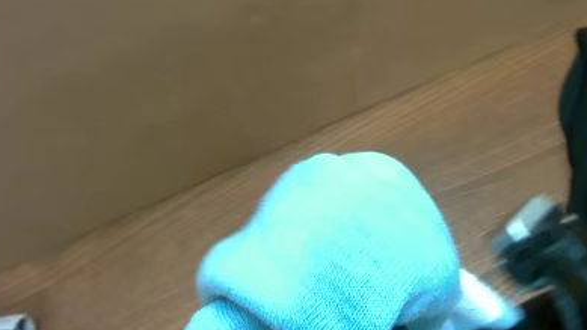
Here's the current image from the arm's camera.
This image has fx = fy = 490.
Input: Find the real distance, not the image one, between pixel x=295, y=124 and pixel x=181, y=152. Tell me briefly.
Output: Straight line: 140 millimeters.
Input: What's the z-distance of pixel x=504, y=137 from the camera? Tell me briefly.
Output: I'd say 606 millimeters.
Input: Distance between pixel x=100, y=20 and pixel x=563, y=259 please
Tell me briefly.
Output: 361 millimeters
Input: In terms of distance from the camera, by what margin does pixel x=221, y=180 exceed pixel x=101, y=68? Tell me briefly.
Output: 214 millimeters farther.
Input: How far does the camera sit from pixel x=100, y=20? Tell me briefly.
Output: 388 millimeters from the camera.
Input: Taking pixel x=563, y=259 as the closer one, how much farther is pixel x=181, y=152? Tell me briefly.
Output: 318 millimeters.
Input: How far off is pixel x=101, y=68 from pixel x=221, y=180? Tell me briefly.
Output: It's about 246 millimeters.
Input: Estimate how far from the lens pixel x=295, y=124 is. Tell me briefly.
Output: Estimated at 614 millimeters.
